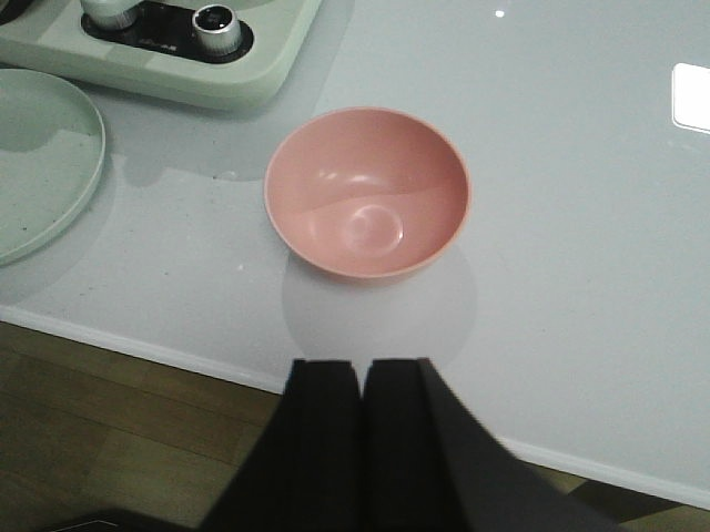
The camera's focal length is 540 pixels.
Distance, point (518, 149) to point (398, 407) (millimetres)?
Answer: Roughly 389 mm
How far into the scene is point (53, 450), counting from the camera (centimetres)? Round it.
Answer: Roughly 107 cm
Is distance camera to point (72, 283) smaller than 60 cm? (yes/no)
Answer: Yes
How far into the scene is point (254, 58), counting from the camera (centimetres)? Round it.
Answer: Roughly 41 cm
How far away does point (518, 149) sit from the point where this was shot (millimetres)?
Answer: Roughly 446 mm
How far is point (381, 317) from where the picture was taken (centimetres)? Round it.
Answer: Roughly 37 cm
